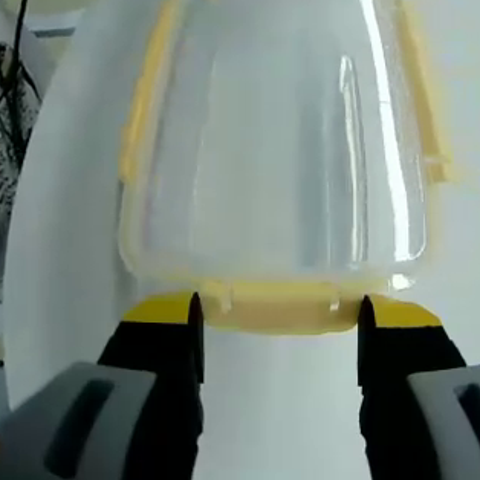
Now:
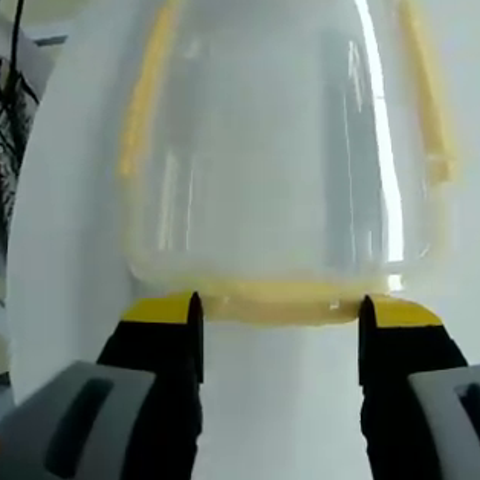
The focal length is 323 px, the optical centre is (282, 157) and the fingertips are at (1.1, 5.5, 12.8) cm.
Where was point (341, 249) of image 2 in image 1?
[339, 249]
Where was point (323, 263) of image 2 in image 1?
[321, 263]
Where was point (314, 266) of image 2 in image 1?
[312, 266]
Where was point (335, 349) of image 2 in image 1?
[332, 350]
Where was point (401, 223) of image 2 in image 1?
[397, 224]
